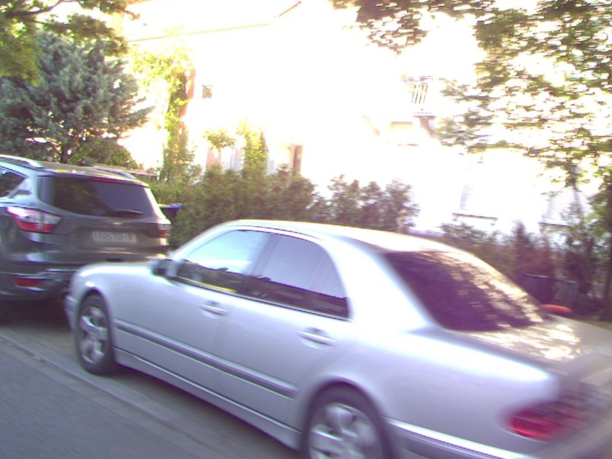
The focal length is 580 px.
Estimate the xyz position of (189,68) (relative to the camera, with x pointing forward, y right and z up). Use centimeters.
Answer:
(2646, -490, 677)

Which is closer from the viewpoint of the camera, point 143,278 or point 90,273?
point 143,278

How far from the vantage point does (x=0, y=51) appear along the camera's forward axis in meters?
11.4

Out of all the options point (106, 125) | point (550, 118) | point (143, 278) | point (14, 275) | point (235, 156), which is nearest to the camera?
point (143, 278)

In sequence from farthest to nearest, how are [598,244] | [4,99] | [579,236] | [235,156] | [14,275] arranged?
[235,156], [4,99], [598,244], [579,236], [14,275]

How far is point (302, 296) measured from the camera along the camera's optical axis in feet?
12.1

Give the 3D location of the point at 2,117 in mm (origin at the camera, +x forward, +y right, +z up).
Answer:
(17125, -7931, 2889)

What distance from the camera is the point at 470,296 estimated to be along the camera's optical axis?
3370mm

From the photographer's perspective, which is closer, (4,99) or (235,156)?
(4,99)

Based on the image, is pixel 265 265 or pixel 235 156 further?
pixel 235 156

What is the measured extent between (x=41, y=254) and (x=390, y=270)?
4.09 m

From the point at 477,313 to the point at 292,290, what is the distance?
1.26 meters

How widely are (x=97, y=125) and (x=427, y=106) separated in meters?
9.54

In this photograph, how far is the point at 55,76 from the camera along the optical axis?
1795cm

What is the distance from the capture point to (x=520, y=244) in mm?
9263

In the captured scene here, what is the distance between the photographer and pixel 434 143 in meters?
17.3

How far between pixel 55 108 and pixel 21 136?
4.06 feet

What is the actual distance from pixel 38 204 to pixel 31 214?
4.3 inches

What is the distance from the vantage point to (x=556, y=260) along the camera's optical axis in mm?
11013

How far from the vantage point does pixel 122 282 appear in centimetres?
481

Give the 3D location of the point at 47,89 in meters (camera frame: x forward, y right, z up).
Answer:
(17.07, -6.80, 3.63)

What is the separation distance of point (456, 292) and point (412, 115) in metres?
14.1

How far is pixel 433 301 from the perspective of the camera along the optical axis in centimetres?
319
